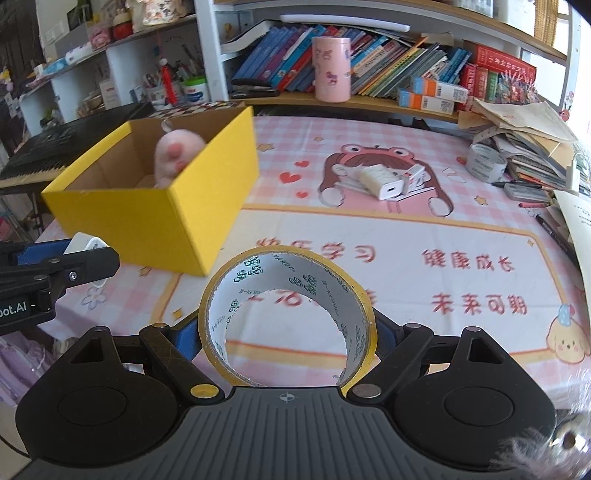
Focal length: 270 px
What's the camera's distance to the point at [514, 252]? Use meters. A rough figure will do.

0.28 meters

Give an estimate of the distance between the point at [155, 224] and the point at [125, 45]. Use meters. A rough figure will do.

0.89 meters

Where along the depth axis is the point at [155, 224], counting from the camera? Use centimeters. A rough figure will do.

24 centimeters

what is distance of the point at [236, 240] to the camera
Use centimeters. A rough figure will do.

33 centimeters

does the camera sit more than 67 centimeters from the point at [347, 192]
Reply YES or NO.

NO

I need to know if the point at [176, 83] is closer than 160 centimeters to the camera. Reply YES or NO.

YES

